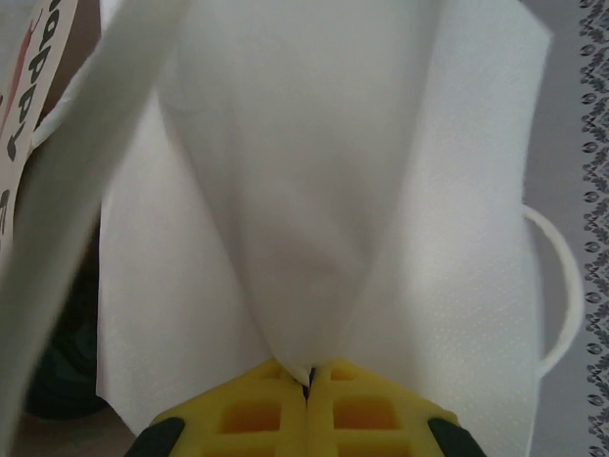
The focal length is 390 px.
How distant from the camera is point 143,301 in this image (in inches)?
4.55

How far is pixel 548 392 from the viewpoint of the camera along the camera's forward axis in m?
0.474

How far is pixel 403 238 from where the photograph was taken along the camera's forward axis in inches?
4.13

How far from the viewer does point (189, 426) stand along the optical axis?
0.201 ft

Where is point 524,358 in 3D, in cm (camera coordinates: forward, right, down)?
(10.2, 5.9, 3.5)

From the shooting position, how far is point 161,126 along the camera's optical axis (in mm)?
117

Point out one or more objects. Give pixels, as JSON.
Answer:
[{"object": "sheet", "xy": [315, 168]}]

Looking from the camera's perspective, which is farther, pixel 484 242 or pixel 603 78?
pixel 603 78

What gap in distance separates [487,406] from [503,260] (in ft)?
0.127

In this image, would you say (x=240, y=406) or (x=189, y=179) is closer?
(x=240, y=406)

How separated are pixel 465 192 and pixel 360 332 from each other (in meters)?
0.050

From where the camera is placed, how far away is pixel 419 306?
100mm

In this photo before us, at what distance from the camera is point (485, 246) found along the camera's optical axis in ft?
0.349

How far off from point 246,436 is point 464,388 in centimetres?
6.4

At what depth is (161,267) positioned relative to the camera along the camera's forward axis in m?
0.117

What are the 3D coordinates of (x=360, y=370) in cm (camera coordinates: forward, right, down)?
(8.0, 1.2, 3.0)

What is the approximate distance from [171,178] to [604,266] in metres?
0.512
